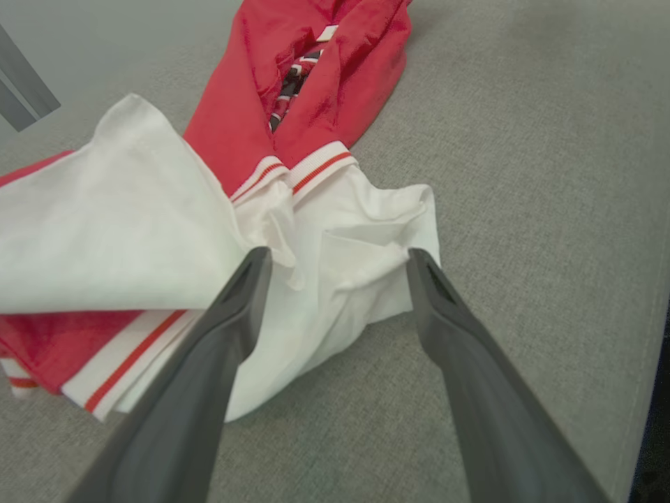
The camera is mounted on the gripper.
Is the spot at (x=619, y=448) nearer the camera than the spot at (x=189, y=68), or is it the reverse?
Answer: The closer one is the spot at (x=619, y=448).
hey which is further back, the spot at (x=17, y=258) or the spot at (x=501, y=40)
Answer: It would be the spot at (x=501, y=40).
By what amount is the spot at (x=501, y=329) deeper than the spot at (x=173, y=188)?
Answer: Something like 1.1 inches.
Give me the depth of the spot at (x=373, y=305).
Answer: Its depth is about 5.7 inches.
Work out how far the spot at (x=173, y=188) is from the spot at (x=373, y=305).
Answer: About 3.6 inches, straight-line.
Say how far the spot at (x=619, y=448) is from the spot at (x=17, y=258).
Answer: Straight line: 9.2 inches.
